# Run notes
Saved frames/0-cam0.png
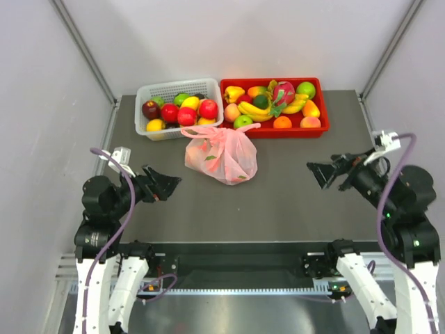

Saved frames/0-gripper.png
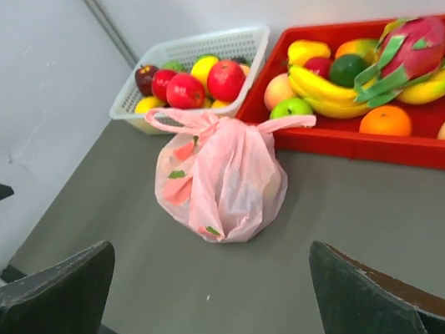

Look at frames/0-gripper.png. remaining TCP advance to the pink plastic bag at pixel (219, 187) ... 10.2 inches
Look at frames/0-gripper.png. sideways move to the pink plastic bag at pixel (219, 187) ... right: 0.2 inches
